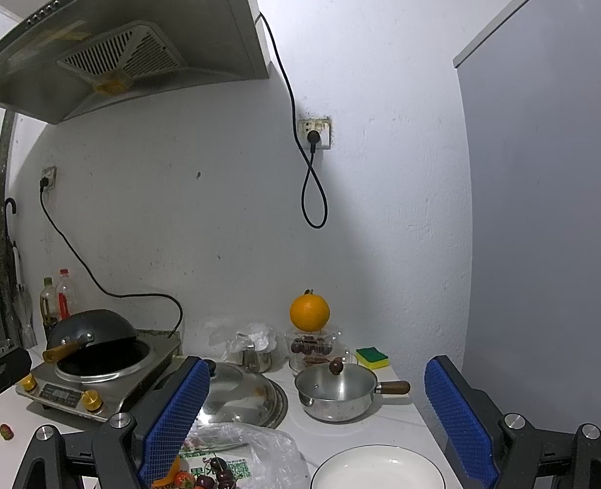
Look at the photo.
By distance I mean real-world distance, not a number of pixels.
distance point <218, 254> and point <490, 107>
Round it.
Close to 0.79m.
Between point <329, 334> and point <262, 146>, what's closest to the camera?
Pretty sure it's point <329, 334>.
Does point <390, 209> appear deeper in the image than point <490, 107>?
Yes
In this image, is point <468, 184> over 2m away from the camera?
No
